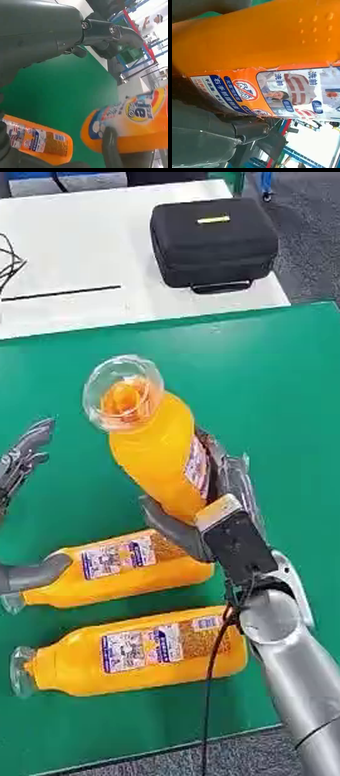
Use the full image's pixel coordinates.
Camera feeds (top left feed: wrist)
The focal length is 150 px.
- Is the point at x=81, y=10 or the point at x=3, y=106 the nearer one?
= point at x=3, y=106
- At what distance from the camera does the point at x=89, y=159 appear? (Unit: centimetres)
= 53.7
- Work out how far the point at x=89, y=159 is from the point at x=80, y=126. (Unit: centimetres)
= 12.0
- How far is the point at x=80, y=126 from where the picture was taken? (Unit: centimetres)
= 57.0
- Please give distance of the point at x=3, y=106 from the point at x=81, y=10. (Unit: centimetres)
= 91.2
